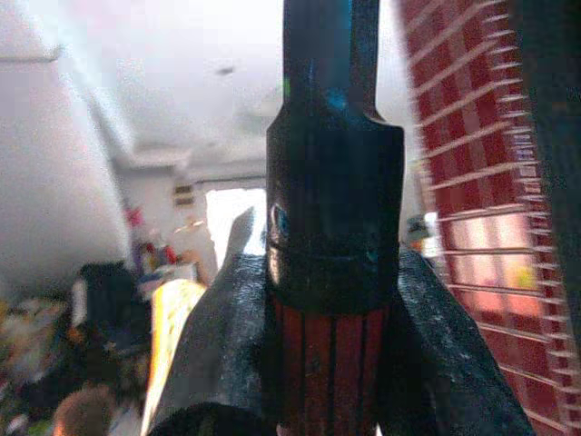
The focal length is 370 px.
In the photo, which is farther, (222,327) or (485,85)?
(485,85)

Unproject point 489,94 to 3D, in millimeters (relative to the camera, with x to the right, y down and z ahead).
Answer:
(250, -150, 462)

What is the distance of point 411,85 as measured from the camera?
24.15 inches

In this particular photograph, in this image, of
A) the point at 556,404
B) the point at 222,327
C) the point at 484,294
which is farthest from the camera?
the point at 484,294

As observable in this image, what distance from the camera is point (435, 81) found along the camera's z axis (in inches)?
21.90

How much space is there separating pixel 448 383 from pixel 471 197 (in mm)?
509

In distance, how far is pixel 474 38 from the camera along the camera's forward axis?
0.474m

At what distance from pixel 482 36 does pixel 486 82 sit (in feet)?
0.184

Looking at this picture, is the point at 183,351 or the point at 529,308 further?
the point at 529,308

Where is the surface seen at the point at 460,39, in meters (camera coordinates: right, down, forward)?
(0.229, -0.236, 0.497)

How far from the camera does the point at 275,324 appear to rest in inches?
2.35

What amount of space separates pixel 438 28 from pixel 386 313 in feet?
1.935

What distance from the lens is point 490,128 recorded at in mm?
466

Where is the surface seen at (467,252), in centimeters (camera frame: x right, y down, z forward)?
(25.1, 5.4, 52.0)

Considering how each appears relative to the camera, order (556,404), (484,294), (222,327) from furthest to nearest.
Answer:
(484,294), (556,404), (222,327)

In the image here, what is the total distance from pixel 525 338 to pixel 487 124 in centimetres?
26.8

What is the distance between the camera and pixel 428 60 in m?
0.567

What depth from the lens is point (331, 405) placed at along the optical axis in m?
0.064

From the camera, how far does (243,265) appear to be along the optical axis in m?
0.066

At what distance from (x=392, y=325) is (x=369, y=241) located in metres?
0.017

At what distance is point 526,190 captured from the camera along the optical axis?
0.427 metres

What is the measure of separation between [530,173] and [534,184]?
0.047 feet

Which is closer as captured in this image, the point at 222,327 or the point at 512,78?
the point at 222,327
